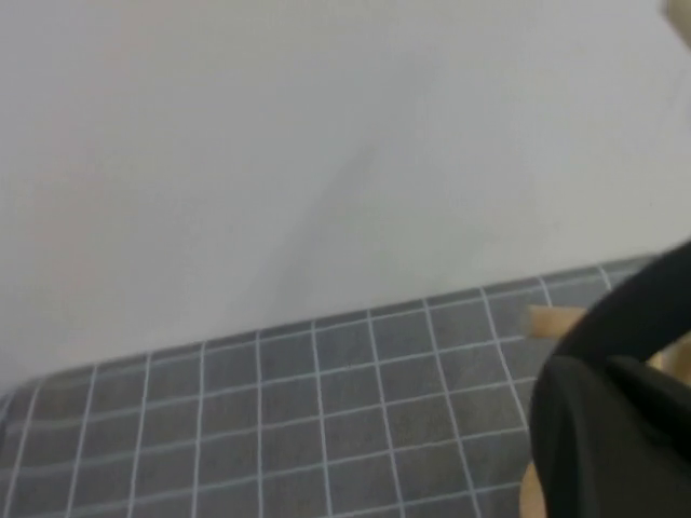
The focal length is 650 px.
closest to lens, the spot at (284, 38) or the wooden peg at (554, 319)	The wooden peg at (554, 319).
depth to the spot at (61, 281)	548 mm.
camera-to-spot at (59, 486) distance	546 mm.
